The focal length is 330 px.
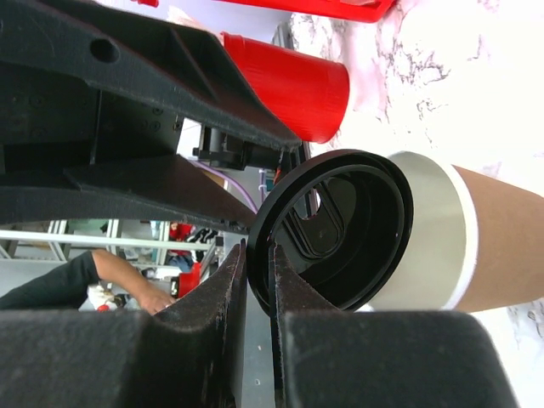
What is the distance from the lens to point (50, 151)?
149 millimetres

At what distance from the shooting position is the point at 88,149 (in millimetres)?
162

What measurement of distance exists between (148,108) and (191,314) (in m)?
0.134

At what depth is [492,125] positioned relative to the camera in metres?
0.221

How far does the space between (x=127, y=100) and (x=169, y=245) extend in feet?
6.952

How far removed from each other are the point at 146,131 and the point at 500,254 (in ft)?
0.579

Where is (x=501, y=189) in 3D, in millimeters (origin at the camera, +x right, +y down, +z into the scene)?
(104, -8, 151)

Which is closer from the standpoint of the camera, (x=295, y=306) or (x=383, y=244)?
(x=295, y=306)

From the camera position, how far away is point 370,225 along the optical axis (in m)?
0.177

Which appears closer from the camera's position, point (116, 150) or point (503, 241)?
point (503, 241)

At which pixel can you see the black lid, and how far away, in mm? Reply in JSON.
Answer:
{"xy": [340, 230], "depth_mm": 174}

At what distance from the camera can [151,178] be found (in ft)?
0.561

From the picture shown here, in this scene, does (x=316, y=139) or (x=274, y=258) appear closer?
(x=274, y=258)

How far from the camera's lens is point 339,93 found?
0.395 metres

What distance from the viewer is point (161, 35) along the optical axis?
14.9cm

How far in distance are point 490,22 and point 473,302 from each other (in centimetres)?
20.3

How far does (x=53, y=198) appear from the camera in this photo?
144 mm

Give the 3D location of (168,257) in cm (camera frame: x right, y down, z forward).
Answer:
(-75.7, 36.8, 238.8)
